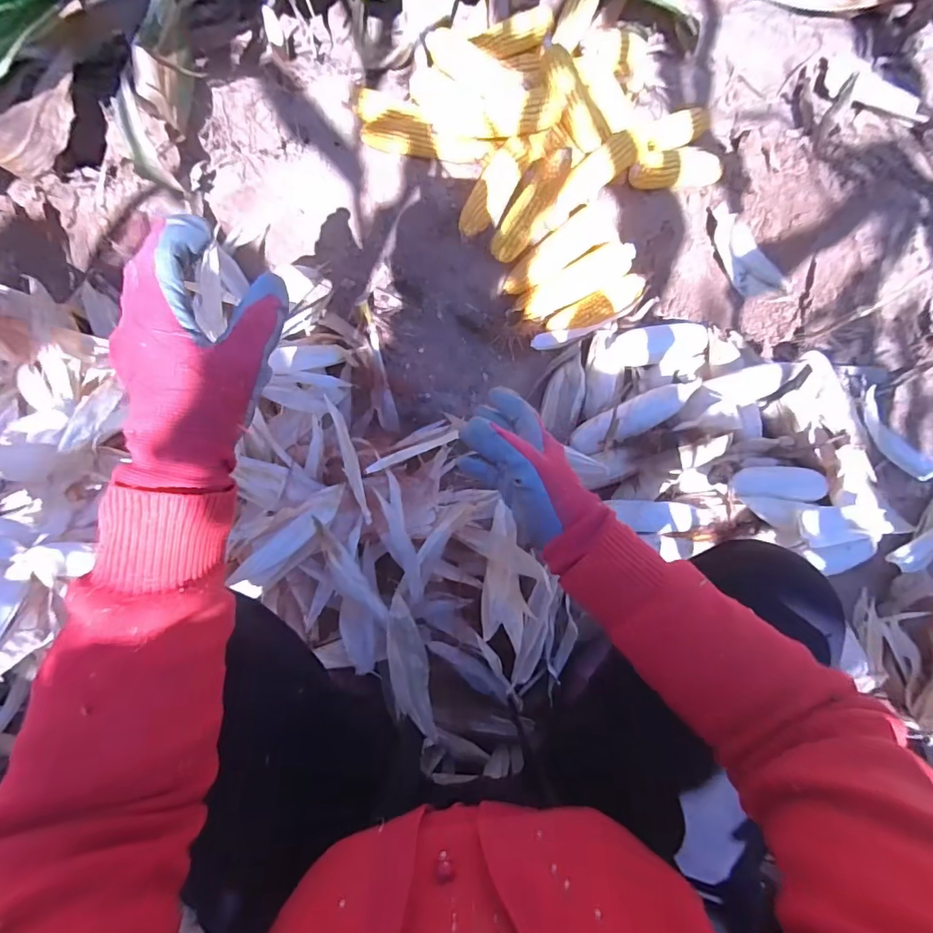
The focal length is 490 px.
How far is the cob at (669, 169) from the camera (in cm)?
81.1
